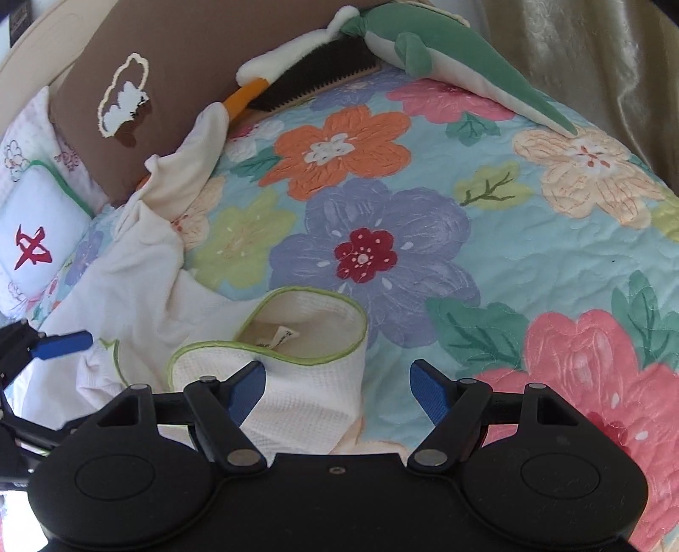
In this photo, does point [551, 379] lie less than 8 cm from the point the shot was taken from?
No
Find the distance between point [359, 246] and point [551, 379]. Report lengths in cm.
Around 15.8 cm
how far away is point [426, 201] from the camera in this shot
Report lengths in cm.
Around 23.0 cm
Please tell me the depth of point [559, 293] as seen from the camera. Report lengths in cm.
Around 15.7 cm
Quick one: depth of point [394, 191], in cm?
Around 24.8 cm
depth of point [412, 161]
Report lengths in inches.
Around 10.1 in
